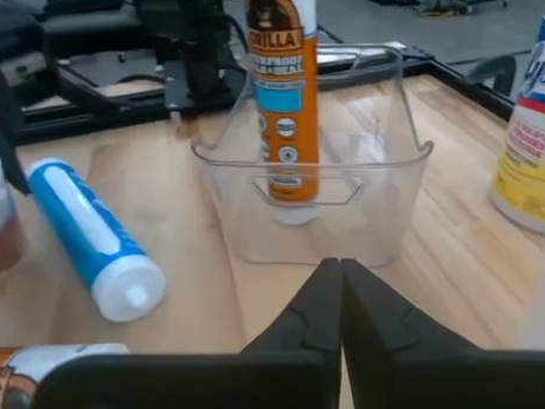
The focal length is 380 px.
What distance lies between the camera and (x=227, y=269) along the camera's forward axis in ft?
1.065

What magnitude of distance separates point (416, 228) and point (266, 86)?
183mm

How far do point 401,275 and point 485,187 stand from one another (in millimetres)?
156

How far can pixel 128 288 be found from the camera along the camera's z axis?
27.4cm

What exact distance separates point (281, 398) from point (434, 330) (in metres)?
0.038

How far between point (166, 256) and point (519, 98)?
0.327 metres

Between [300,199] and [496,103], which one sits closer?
[300,199]

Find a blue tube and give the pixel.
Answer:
(90, 236)

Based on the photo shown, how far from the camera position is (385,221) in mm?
277

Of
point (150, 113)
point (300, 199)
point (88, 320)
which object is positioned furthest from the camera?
point (150, 113)

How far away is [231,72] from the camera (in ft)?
1.933

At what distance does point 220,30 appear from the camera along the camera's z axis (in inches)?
20.56

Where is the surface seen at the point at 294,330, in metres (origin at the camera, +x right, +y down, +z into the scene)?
(0.004, 0.021, 0.064)

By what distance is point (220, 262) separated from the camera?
33.2cm

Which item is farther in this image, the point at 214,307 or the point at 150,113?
the point at 150,113

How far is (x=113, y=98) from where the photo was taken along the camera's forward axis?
559mm

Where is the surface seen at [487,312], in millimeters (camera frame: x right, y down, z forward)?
(157, 79, 263)

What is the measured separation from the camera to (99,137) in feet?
1.768
